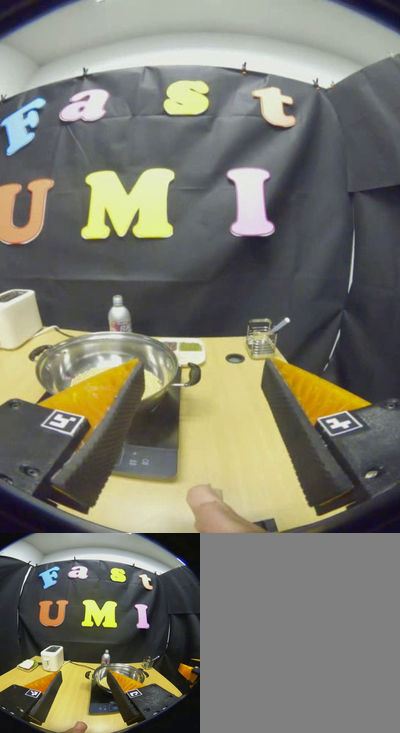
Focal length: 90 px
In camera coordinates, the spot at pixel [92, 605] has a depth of 83 cm.
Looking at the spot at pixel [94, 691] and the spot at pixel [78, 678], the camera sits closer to the spot at pixel [94, 691].
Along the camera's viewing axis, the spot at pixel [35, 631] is 73 cm out.
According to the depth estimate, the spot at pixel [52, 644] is 77 cm from the camera.
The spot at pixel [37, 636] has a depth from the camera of 73 cm.
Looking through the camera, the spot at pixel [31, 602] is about 71 cm away.
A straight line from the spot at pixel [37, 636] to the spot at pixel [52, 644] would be 19 cm long.
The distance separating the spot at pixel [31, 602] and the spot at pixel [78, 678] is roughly 96 cm.
